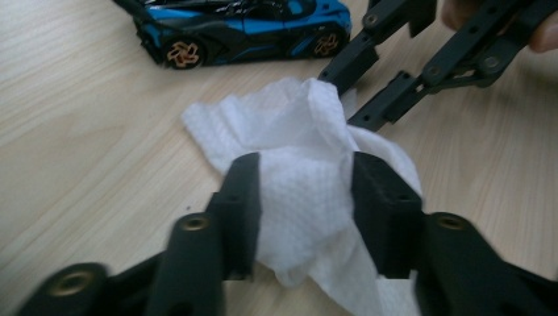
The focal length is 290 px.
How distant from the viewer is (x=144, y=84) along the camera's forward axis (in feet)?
0.500

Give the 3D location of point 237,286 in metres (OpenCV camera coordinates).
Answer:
(-0.017, 0.051, 0.114)

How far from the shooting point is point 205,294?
48mm

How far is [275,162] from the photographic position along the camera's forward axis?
4.20 inches

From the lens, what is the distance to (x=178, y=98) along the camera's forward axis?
0.153 m

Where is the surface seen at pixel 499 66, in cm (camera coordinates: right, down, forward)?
(9.9, -4.1, 12.7)

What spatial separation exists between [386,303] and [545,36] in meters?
0.130

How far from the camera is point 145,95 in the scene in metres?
0.149

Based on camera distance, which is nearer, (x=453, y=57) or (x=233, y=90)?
(x=453, y=57)

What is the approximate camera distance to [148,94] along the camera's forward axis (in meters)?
0.150

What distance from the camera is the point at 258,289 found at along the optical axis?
11.2cm

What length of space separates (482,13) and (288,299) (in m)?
0.153

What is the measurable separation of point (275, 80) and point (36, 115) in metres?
0.122

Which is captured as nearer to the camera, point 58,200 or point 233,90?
point 58,200

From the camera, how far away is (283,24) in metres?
0.168

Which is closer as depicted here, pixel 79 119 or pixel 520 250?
pixel 79 119

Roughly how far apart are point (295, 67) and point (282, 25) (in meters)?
0.028
